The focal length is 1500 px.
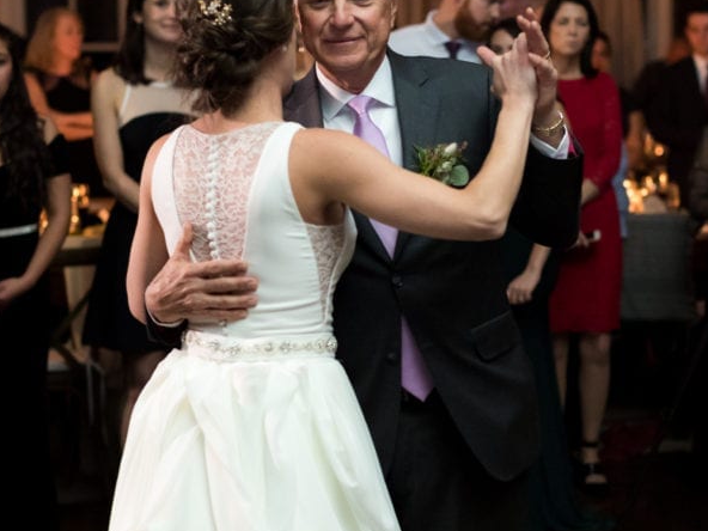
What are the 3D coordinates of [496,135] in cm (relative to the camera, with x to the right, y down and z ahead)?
(22, -20, 228)

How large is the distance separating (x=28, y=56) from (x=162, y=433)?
5328mm

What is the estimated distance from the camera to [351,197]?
2.23 meters

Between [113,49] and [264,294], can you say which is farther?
[113,49]

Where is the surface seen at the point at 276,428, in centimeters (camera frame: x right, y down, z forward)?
(-12, 25, 227)

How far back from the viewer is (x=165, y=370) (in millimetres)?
2429

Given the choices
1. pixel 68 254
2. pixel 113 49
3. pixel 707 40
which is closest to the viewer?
pixel 68 254

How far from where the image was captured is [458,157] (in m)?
2.47

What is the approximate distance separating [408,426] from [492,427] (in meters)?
0.14

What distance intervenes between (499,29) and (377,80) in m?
2.43

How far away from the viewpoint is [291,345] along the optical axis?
2.35 m

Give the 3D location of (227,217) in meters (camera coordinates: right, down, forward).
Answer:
(-0.19, -0.07, 2.27)

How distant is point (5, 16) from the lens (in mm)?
9142

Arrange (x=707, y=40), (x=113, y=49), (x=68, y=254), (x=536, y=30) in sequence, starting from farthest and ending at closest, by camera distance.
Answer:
(x=113, y=49) → (x=707, y=40) → (x=68, y=254) → (x=536, y=30)

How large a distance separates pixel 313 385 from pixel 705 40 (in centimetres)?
622

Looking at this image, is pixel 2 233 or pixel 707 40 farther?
pixel 707 40

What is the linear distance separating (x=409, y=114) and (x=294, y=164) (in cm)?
39

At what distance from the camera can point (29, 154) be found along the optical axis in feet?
14.1

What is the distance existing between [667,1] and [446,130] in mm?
7970

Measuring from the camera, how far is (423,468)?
8.46 feet

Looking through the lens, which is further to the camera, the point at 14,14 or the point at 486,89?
the point at 14,14

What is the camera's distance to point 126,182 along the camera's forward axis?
4515mm

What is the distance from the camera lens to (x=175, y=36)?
4569 mm
